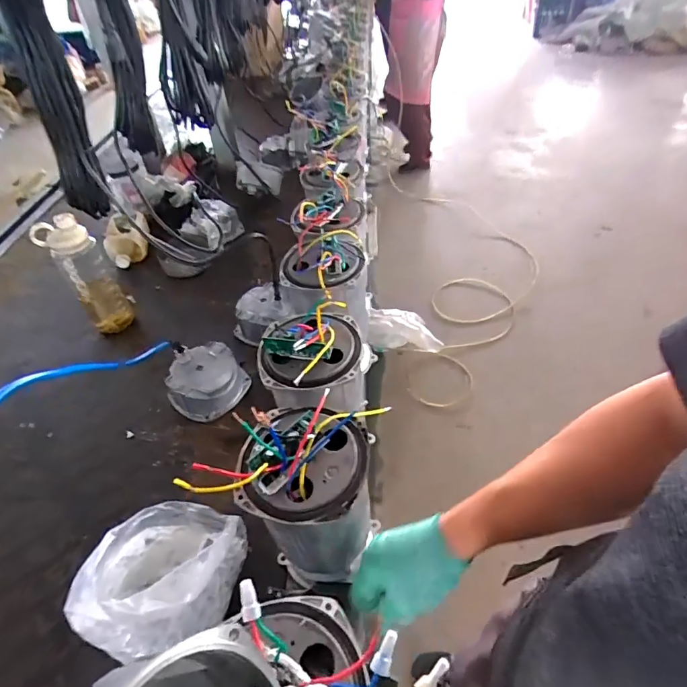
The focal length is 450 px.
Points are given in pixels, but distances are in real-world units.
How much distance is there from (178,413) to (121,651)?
38.0 cm

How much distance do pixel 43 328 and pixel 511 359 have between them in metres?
1.824

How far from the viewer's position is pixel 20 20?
529mm

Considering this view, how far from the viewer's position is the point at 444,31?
7.695 ft

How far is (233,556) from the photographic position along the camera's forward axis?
1.863 ft

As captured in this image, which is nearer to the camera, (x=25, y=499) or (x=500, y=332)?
(x=25, y=499)

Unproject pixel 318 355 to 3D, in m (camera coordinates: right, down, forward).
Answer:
(-0.030, 0.015, 0.527)

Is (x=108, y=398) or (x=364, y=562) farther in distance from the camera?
(x=108, y=398)

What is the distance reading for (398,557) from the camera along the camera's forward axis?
0.439 meters

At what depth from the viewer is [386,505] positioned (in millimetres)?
1523

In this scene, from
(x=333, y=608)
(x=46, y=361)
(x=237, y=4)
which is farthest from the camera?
(x=237, y=4)

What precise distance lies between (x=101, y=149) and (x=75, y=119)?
2.461 feet

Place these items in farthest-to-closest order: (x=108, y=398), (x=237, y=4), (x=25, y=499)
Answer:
(x=237, y=4), (x=108, y=398), (x=25, y=499)

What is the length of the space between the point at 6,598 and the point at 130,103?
812 millimetres

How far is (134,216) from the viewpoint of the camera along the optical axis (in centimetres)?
124.9

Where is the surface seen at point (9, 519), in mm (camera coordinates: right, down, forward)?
(-510, 270, 683)

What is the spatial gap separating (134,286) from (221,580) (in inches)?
31.88

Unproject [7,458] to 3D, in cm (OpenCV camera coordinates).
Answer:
(-58.6, 20.1, 77.8)

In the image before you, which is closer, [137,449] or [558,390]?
[137,449]

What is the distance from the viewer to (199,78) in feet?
3.274

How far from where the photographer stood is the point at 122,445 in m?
0.783

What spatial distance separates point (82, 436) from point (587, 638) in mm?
813

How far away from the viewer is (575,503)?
16.22 inches
